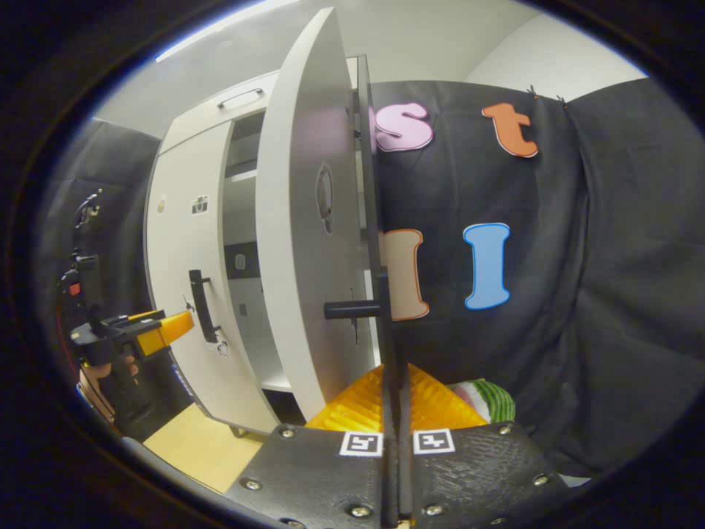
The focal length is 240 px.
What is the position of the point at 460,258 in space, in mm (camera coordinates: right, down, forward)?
(162, -10, 326)

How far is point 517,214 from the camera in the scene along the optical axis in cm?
29.6

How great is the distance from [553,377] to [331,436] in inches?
22.00

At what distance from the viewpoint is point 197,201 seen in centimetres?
16.9

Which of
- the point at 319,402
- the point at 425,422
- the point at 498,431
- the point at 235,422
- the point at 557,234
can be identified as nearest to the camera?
the point at 498,431

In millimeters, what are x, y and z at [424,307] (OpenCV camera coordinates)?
(111, 77, 350)

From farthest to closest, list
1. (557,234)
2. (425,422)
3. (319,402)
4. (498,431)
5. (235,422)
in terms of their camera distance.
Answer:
(557,234) > (235,422) > (319,402) > (425,422) > (498,431)

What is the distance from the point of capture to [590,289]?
0.873ft

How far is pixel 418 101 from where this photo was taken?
0.307 m

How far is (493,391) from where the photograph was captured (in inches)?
8.94

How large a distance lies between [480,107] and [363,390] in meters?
0.481

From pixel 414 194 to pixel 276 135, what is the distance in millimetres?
275

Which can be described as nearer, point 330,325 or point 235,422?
point 330,325

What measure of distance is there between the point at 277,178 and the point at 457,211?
29.8cm

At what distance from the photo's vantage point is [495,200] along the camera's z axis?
0.302 meters

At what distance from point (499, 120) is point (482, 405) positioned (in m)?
0.508

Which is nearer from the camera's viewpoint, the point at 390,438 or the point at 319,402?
the point at 390,438

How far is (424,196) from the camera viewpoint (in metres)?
0.325

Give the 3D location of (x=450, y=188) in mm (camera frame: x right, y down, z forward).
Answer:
(144, -133, 315)

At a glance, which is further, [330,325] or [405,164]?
[405,164]

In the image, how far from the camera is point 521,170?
283 millimetres

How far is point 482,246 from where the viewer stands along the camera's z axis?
0.316m

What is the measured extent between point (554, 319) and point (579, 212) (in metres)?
0.238
